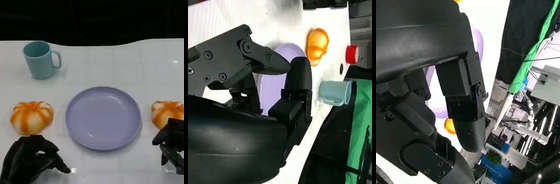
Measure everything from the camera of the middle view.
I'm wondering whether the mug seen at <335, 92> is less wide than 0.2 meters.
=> yes
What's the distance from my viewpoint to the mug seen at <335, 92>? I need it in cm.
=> 49.8 centimeters
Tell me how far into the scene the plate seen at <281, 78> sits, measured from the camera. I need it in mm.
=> 335 millimeters
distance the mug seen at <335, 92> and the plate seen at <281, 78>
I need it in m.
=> 0.238 meters
